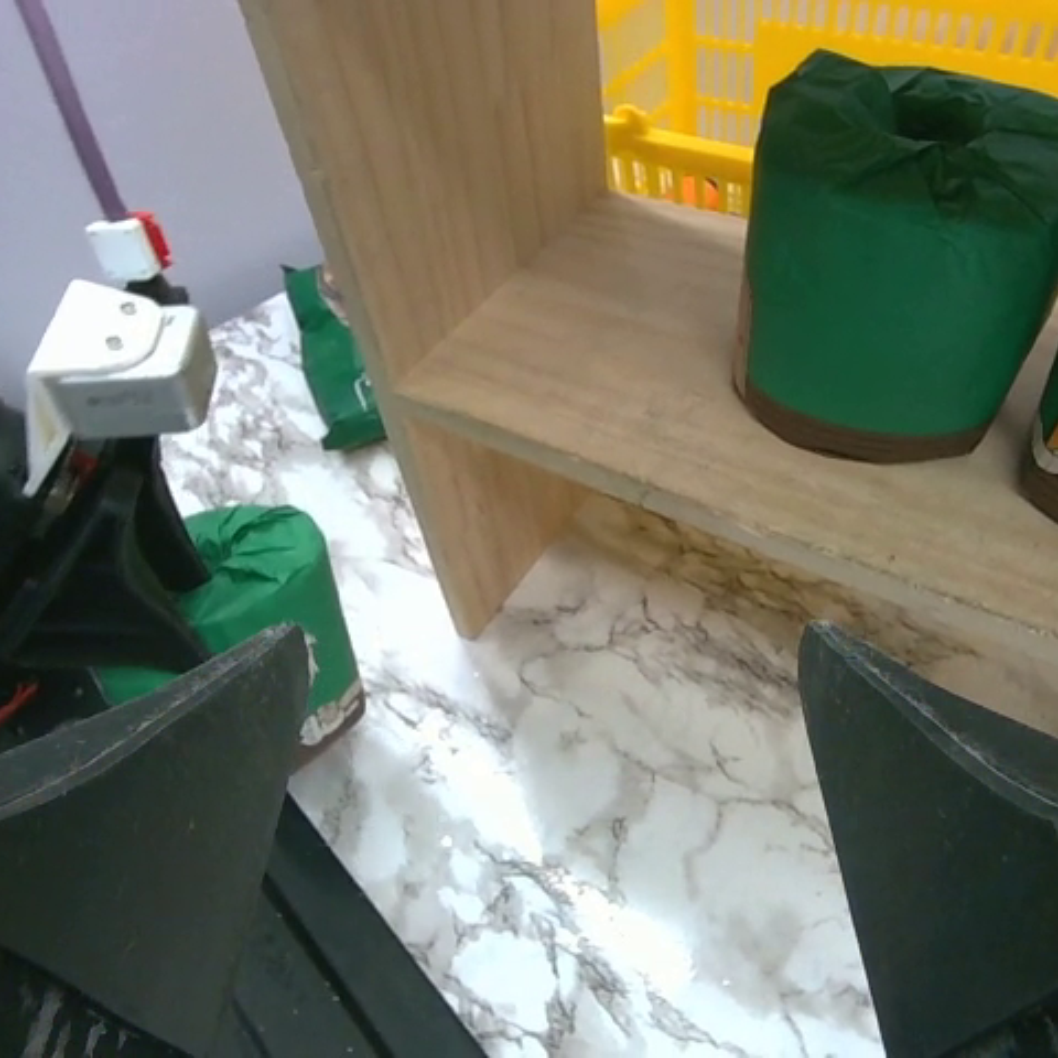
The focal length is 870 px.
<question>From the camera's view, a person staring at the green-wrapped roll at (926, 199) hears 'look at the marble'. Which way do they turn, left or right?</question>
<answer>left</answer>
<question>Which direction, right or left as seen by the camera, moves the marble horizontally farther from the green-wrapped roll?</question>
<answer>left</answer>
